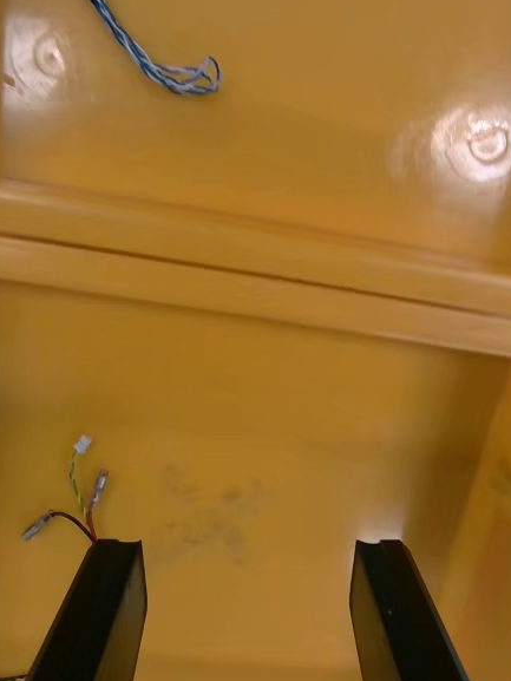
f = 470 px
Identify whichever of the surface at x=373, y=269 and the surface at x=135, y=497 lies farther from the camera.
surface at x=135, y=497
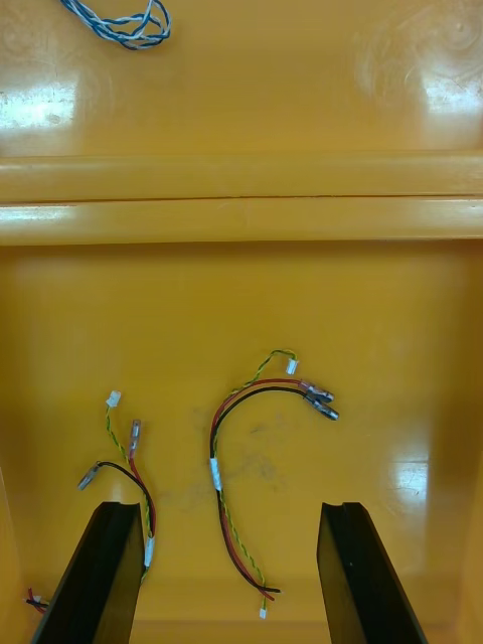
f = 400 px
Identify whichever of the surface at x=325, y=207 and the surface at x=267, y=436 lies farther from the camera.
surface at x=267, y=436
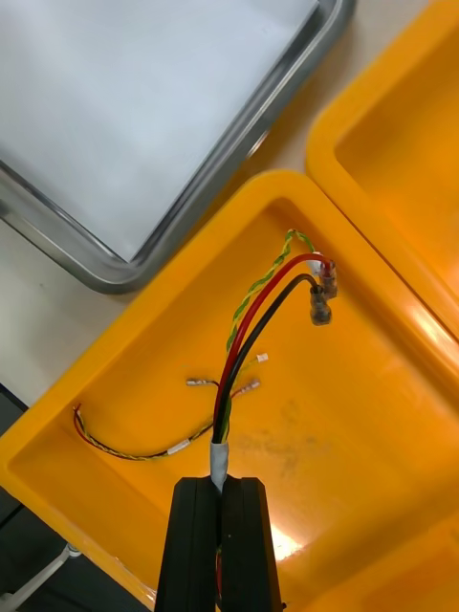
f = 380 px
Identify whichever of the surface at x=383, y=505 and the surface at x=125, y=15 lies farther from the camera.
surface at x=383, y=505
